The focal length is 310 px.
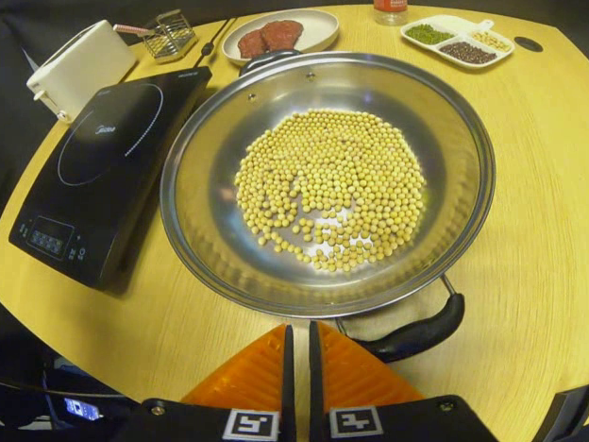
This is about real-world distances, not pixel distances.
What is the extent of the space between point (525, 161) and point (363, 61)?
0.20m

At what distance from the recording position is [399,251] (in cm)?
22.6

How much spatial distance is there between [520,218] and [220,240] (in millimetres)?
268

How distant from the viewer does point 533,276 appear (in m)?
0.19

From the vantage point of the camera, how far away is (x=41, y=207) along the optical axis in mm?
290

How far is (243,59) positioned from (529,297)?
488mm

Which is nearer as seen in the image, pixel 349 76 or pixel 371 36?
pixel 349 76

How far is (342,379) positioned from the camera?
3.76 inches

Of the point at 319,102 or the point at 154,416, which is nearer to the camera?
the point at 154,416

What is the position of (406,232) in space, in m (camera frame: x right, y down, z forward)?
(0.090, 0.012, 0.232)

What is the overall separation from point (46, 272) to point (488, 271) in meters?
0.53

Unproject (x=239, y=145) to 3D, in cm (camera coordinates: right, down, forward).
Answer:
(-5.7, -8.7, 29.8)

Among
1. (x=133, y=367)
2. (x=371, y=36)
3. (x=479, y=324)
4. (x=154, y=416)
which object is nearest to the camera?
(x=154, y=416)

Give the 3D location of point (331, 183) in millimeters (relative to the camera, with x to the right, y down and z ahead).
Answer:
(34, -38, 270)

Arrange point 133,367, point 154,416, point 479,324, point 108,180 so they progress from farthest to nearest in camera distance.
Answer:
point 108,180, point 133,367, point 479,324, point 154,416

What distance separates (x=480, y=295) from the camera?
202 mm

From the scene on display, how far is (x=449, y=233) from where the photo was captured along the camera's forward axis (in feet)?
0.63

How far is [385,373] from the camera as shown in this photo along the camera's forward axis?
9.6cm

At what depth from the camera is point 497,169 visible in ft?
0.81

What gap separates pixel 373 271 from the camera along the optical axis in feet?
0.73

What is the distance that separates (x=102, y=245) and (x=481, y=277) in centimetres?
33.8

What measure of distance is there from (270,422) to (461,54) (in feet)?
1.58

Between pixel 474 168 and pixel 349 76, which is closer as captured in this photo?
pixel 474 168
